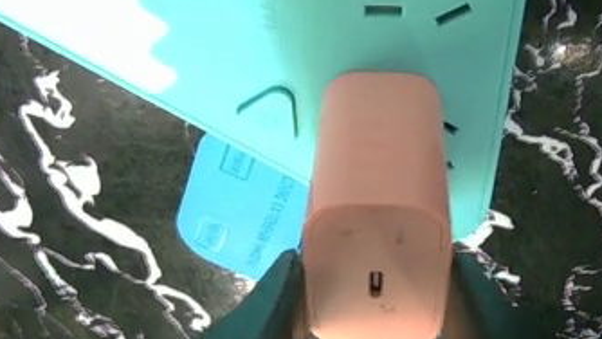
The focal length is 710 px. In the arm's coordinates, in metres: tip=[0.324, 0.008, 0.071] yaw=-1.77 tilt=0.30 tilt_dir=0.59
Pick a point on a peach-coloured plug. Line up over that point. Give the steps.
Peach-coloured plug: at (375, 233)
Spot straight below the gripper: (377, 265)
Gap right in the picture ~ 0.004 m
Gap up in the picture ~ 0.022 m
Picture right, in the arm's axes = (cos(yaw), sin(yaw)) = (cos(-1.77), sin(-1.77)) = (-0.198, -0.980)
Picture up, in the arm's axes = (-sin(yaw), cos(yaw)) = (0.980, -0.198)
Move = gap right * picture right + gap up * picture up = 0.004 * (-0.198, -0.980) + 0.022 * (0.980, -0.198) = (0.021, -0.008) m
Target = tip + move = (0.324, 0.008) + (0.021, -0.008) = (0.345, 0.000) m
Length of the move = sqrt(0.021**2 + (-0.008)**2) = 0.022 m
Lined up to begin with (within 0.02 m)? 0.022 >= 0.02, so no
